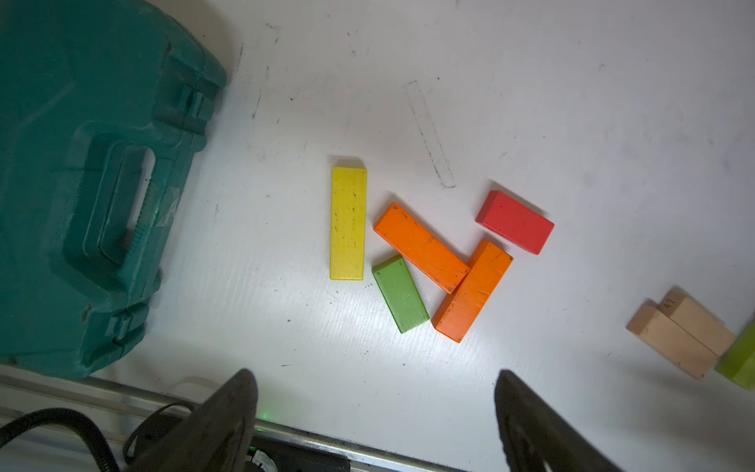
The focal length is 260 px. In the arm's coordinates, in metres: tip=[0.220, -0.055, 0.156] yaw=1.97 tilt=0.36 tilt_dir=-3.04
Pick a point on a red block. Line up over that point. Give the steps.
Red block: pixel (504, 215)
Going straight down, the gripper lands at: (359, 277)
Offset right in the picture ~ 0.125 m
Offset up in the picture ~ 0.049 m
Picture right, in the arm's axes = (cos(yaw), sin(yaw)) = (cos(1.97), sin(1.97)) = (-0.389, 0.921)
Picture up, in the arm's axes = (-sin(yaw), cos(yaw)) = (-0.921, -0.389)
Move = offset right * picture right + offset up * picture up = 0.125 * (-0.389, 0.921) + 0.049 * (-0.921, -0.389) = (-0.094, 0.096) m
Target = tip + move = (0.220, -0.055) + (-0.094, 0.096) = (0.126, 0.041) m
Distance to move = sqrt((-0.094)**2 + 0.096**2) = 0.134 m
Lined up before the move (within 0.02 m)? 0.134 >= 0.02, so no
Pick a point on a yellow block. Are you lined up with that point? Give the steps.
Yellow block: pixel (350, 179)
Going straight down, the gripper lands at: (359, 277)
Offset right in the picture ~ -0.007 m
Offset up in the picture ~ 0.077 m
Picture right, in the arm's axes = (cos(yaw), sin(yaw)) = (cos(1.97), sin(1.97)) = (-0.389, 0.921)
Picture up, in the arm's axes = (-sin(yaw), cos(yaw)) = (-0.921, -0.389)
Move = offset right * picture right + offset up * picture up = -0.007 * (-0.389, 0.921) + 0.077 * (-0.921, -0.389) = (-0.068, -0.036) m
Target = tip + move = (0.220, -0.055) + (-0.068, -0.036) = (0.152, -0.091) m
Distance to move = sqrt((-0.068)**2 + (-0.036)**2) = 0.077 m
Lined up (within 0.02 m)? 0.077 >= 0.02, so no
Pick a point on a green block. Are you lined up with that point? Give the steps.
Green block: pixel (391, 276)
Going straight down, the gripper lands at: (359, 277)
Offset right in the picture ~ 0.028 m
Offset up in the picture ~ 0.000 m
Picture right, in the arm's axes = (cos(yaw), sin(yaw)) = (cos(1.97), sin(1.97)) = (-0.389, 0.921)
Picture up, in the arm's axes = (-sin(yaw), cos(yaw)) = (-0.921, -0.389)
Move = offset right * picture right + offset up * picture up = 0.028 * (-0.389, 0.921) + 0.000 * (-0.921, -0.389) = (-0.011, 0.026) m
Target = tip + move = (0.220, -0.055) + (-0.011, 0.026) = (0.209, -0.029) m
Distance to move = sqrt((-0.011)**2 + 0.026**2) = 0.028 m
Lined up (within 0.02 m)? 0.028 >= 0.02, so no
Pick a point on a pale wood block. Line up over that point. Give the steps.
Pale wood block: pixel (651, 325)
Going straight down, the gripper lands at: (359, 277)
Offset right in the picture ~ 0.277 m
Offset up in the picture ~ -0.050 m
Picture right, in the arm's axes = (cos(yaw), sin(yaw)) = (cos(1.97), sin(1.97)) = (-0.389, 0.921)
Picture up, in the arm's axes = (-sin(yaw), cos(yaw)) = (-0.921, -0.389)
Move = offset right * picture right + offset up * picture up = 0.277 * (-0.389, 0.921) + (-0.050) * (-0.921, -0.389) = (-0.062, 0.275) m
Target = tip + move = (0.220, -0.055) + (-0.062, 0.275) = (0.158, 0.220) m
Distance to move = sqrt((-0.062)**2 + 0.275**2) = 0.282 m
Lined up before the move (within 0.02 m)? 0.282 >= 0.02, so no
